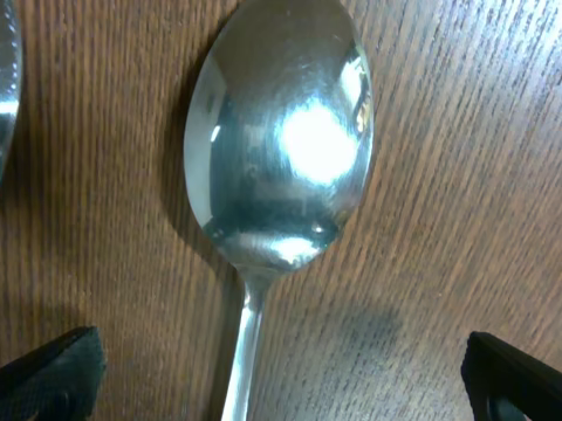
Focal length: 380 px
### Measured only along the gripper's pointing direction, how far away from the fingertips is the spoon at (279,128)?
approx. 0.4 in

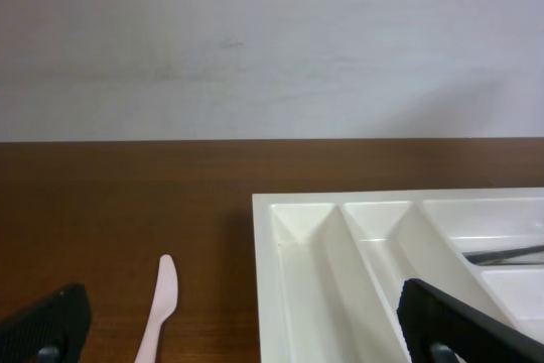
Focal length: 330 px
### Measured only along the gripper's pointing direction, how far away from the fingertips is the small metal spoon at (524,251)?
approx. 8.4 in

